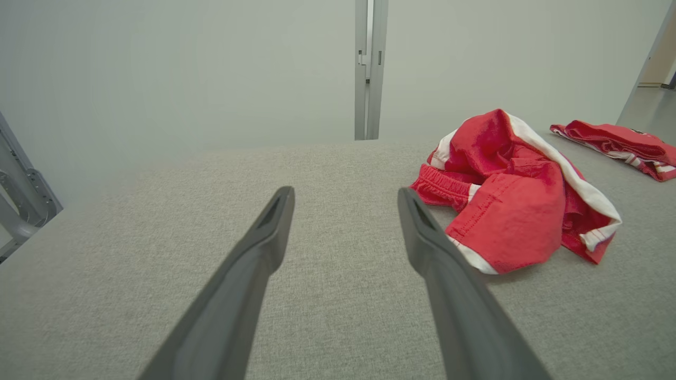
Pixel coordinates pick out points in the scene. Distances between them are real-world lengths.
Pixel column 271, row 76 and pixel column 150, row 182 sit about 45.1 centimetres from each other.
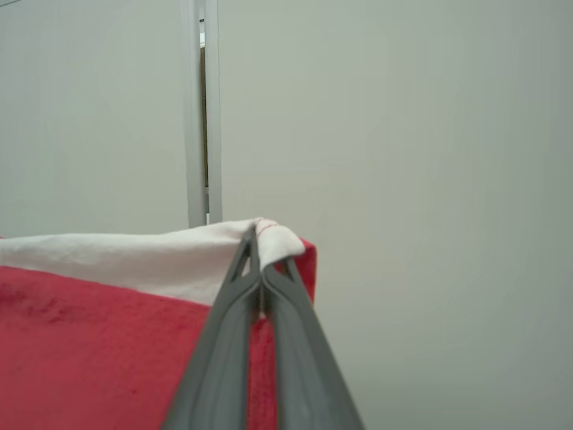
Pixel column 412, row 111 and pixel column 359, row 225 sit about 22.9 centimetres from each other.
